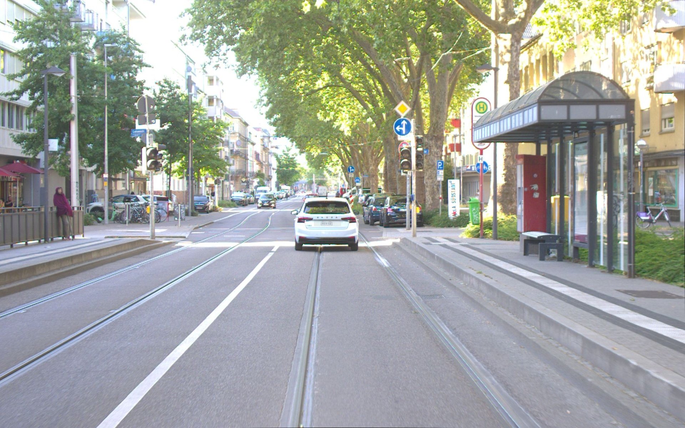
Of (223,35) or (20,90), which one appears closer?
(223,35)

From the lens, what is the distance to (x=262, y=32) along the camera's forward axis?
164 ft

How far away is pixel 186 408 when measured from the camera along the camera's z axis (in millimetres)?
8664

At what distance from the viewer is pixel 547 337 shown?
11682 millimetres

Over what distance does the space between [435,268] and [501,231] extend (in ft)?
34.3

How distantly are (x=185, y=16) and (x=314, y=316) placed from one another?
48.9 metres

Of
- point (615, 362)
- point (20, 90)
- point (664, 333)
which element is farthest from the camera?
point (20, 90)

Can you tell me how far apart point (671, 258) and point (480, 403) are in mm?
9978

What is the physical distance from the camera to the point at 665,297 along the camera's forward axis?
1436cm

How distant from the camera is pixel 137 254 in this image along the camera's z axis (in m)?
29.3

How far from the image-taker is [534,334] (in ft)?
39.1

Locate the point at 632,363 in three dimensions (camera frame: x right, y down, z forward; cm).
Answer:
(207, 108, 865)

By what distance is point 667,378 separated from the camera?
7.92 m

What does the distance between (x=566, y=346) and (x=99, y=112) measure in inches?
1926

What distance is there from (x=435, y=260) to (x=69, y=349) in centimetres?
1307

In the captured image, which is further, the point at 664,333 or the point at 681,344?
the point at 664,333

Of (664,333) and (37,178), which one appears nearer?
(664,333)

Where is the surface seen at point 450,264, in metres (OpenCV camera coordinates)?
(2.05, 1.01, 22.74)

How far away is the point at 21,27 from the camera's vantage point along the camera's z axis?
2503 inches

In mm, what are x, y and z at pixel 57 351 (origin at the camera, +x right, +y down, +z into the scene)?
(-2797, 1390, 12095)

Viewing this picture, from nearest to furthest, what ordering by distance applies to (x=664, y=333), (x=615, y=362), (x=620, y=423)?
(x=620, y=423)
(x=615, y=362)
(x=664, y=333)

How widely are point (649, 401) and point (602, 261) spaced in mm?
12217

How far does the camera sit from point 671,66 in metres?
53.8
